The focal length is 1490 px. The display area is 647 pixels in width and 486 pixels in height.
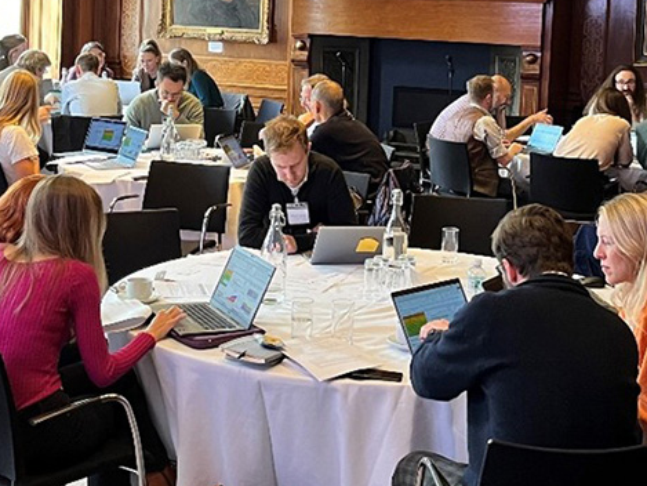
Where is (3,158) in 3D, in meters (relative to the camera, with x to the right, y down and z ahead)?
(-1.59, -0.42, 7.48)

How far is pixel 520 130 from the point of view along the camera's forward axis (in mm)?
10705

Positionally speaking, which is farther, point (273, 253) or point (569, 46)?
point (569, 46)

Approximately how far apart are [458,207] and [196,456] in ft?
8.19

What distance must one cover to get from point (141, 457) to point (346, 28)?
942 cm

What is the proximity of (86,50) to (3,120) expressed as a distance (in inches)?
186

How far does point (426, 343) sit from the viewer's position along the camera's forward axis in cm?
352

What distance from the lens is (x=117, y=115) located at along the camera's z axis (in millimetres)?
11421

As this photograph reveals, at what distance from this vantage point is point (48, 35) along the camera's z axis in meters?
14.5

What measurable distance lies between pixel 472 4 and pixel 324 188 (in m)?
6.73

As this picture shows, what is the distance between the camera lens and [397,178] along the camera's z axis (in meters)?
9.04

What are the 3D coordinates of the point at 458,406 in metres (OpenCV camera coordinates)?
(0.35, 0.43, 3.90)

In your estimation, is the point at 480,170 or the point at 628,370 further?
the point at 480,170

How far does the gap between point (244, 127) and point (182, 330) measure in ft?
21.4

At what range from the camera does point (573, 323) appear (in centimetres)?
330

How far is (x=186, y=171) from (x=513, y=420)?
4.14 meters

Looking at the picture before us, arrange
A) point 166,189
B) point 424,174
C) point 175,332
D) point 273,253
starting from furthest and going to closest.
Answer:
point 424,174 → point 166,189 → point 273,253 → point 175,332

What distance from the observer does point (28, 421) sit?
3.96 m

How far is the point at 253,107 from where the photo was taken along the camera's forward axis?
14196 millimetres

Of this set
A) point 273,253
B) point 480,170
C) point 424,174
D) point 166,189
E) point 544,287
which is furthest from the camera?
point 424,174

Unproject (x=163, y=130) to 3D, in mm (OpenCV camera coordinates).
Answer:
(-933, -658, 8745)

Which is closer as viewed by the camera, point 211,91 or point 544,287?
point 544,287

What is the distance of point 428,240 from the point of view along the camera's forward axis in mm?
6358
